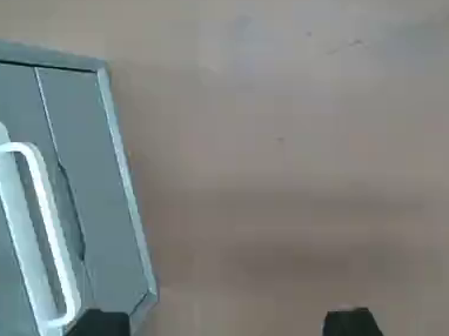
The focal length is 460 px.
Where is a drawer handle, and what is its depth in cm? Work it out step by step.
Location: (0, 147)
Opposite edges: (11, 141), (63, 325)
Size in pixels = √((63 − 11)² + (325 − 141)²) = 191 px
Physical size ≈ 16.5 cm
Distance from the camera = focal length × physical size / size in pixels = 460 × 16.5 / 191 = 39.7 cm
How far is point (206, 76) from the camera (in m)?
0.611
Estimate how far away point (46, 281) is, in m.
0.399
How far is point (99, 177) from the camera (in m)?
0.560
